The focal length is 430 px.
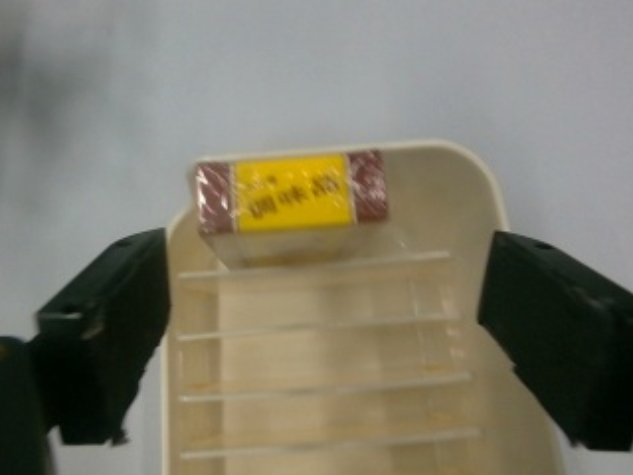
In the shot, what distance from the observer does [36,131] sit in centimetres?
26.6

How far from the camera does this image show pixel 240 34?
0.297 m

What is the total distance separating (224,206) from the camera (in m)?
0.129

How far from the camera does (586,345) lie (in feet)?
0.229

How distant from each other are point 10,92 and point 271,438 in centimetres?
27.7

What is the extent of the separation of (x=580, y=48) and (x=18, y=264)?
397 mm

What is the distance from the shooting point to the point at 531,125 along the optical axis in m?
0.294

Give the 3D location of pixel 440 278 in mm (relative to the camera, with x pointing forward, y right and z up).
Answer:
(205, 57, -19)

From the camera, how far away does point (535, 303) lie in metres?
0.081

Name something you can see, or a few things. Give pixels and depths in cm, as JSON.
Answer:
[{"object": "small box", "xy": [289, 194], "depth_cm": 13.1}]

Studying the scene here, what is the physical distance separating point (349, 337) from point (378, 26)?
21.6 cm

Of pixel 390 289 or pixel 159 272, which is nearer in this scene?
pixel 159 272

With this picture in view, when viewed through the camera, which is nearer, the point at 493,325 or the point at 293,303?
the point at 493,325

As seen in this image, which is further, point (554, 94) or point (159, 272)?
point (554, 94)

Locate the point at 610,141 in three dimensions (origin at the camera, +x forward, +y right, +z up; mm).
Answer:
(295, 191, 63)

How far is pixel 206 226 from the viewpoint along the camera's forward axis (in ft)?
0.417

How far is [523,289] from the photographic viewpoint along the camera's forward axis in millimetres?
84

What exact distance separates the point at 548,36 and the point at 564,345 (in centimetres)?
31.4
